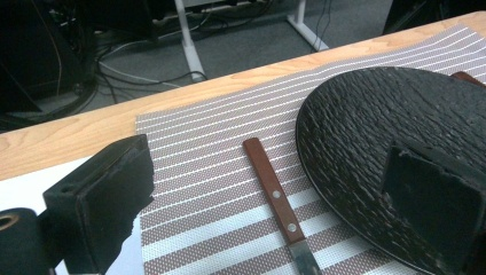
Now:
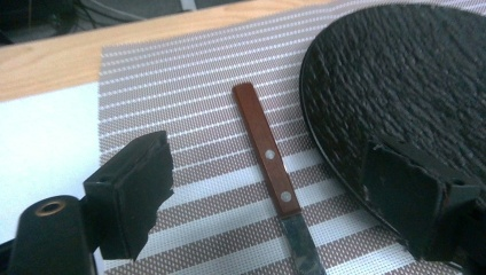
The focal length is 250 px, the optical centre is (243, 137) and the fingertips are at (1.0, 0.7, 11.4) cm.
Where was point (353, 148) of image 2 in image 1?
[343, 185]
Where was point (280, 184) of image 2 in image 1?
[286, 218]
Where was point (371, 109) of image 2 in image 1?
[356, 152]
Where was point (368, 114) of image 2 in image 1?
[354, 156]
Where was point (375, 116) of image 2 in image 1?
[359, 158]
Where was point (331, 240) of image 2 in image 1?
[333, 263]
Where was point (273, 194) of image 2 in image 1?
[281, 226]
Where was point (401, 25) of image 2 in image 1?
[374, 84]
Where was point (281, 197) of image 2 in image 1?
[288, 228]
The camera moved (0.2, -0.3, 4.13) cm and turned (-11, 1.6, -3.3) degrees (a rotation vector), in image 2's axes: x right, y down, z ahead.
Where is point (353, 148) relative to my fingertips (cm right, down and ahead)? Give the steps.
Same point in image 1: (343, 185)
Lens distortion: small
With the camera's turn undone = (343, 185) rotated by (11, -1.6, 3.3) degrees = (332, 141)
Shift in x = 332 − 353 = -21 px
Pixels from centre = 332 − 243 = 89 px
Depth = (focal length × move right − pixels from centre × move ahead) / shift = (250 × 0.2 − 89 × 4.13) / (-21) = (50 − 367.57) / (-21) = -317.57 / (-21) = 15.1 cm
Right of the camera = (x − centre x) × depth / focal length = (353 − 243) × 15.1 / 250 = 6.6 cm
Down from the camera = (y − centre y) × depth / focal length = (148 − 137) × 15.1 / 250 = 0.7 cm
Offset = (right, down, depth) − fingertips = (6.6, 0.7, 15.1) − (1.0, 0.7, 11.4) = (5.6, 0.0, 3.7) cm
Is that point where the fingertips would close? no
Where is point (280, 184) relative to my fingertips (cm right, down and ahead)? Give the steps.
Same point in image 1: (286, 218)
Lens distortion: small
With the camera's turn undone = (286, 218) rotated by (11, -1.6, 3.3) degrees = (274, 169)
Shift in y = 169 − 184 = -15 px
Pixels from centre = 169 − 137 = 32 px
Depth = (focal length × move down − pixels from centre × move ahead) / shift = (250 × (-0.3) − 32 × 4.13) / (-15) = (-75 − 132.16) / (-15) = -207.16 / (-15) = 13.8 cm
Right of the camera = (x − centre x) × depth / focal length = (280 − 243) × 13.8 / 250 = 2.0 cm
Down from the camera = (y − centre y) × depth / focal length = (184 − 137) × 13.8 / 250 = 2.6 cm
Offset = (right, down, depth) − fingertips = (2.0, 2.6, 13.8) − (1.0, 0.7, 11.4) = (1.0, 1.9, 2.4) cm
Is that point where the fingertips would close? no
